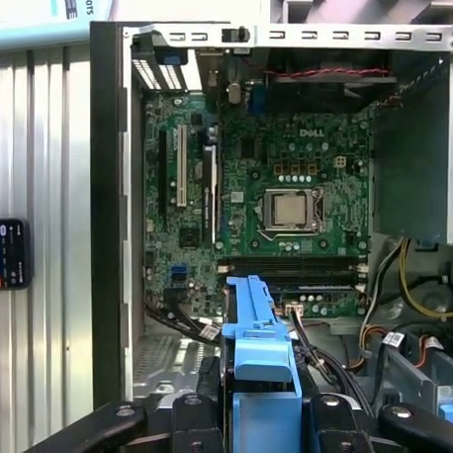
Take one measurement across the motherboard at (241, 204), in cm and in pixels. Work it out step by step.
Physical size ≈ 24.2 cm
Edges: (146, 204), (368, 206)
Size in pixels = √((368 − 146)² + (206 − 204)²) = 222 px
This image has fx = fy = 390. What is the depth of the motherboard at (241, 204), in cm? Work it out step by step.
Depth = focal length × physical size / size in pixels = 390 × 24.2 / 222 = 42.5 cm
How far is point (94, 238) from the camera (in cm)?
26.8
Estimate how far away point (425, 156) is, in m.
0.320
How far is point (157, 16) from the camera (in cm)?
43.3
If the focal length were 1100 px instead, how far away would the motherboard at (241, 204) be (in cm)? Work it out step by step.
Depth = focal length × physical size / size in pixels = 1100 × 24.2 / 222 = 119.9 cm
